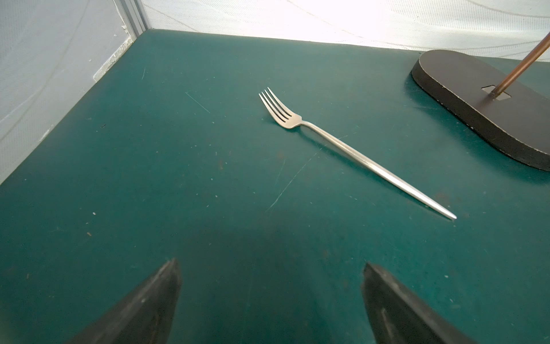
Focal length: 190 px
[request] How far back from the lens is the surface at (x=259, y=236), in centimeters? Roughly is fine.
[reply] 16 centimeters
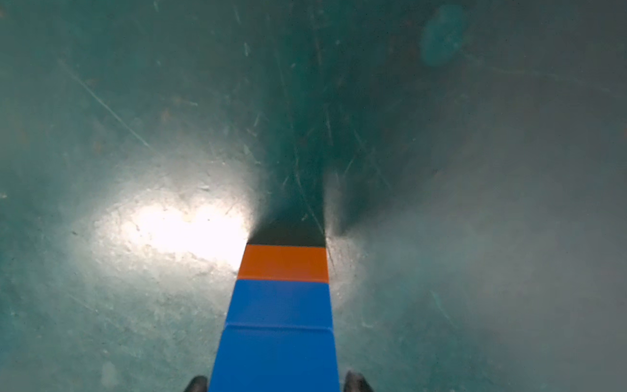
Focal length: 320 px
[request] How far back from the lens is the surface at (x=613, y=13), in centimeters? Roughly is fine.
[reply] 11 centimeters
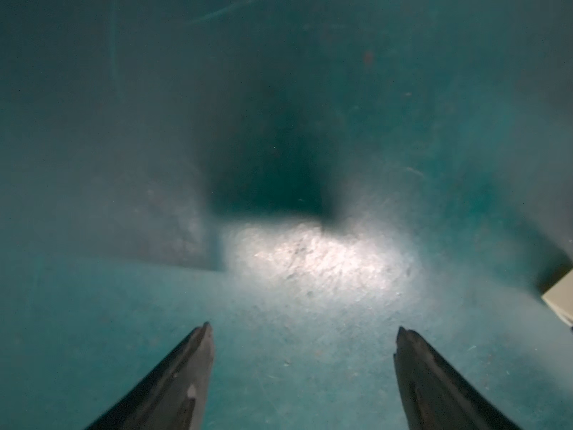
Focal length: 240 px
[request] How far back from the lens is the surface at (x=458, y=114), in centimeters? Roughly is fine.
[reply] 10 centimeters
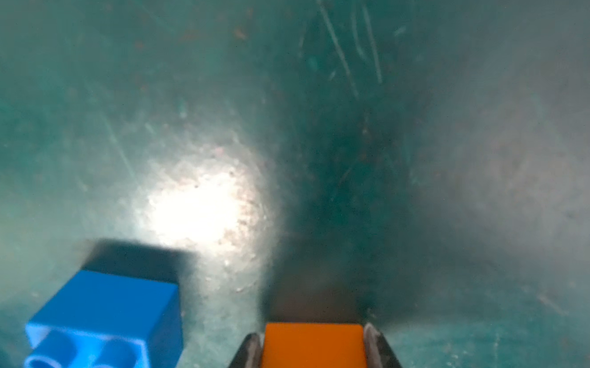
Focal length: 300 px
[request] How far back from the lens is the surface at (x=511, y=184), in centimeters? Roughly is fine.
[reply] 8 centimeters
